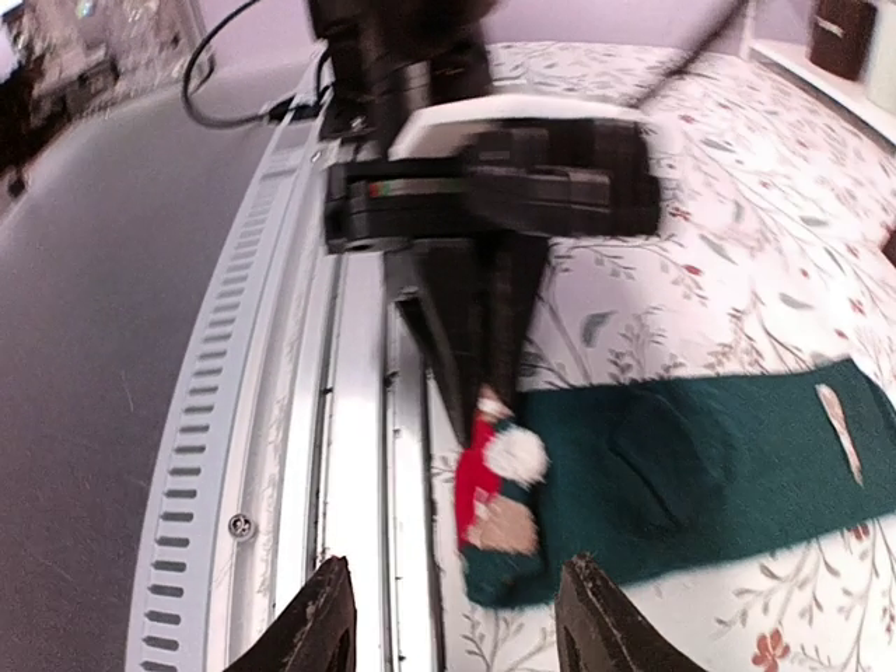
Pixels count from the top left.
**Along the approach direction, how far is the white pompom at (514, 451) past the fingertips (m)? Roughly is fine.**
0.06 m.

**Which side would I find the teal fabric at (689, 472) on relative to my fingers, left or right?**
Right.

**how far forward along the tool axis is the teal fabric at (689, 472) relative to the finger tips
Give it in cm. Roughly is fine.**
6 cm.

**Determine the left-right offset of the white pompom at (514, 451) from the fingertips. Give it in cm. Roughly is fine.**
2 cm right.

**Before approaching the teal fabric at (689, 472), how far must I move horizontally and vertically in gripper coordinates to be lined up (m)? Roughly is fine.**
0.09 m right / 0.03 m down.

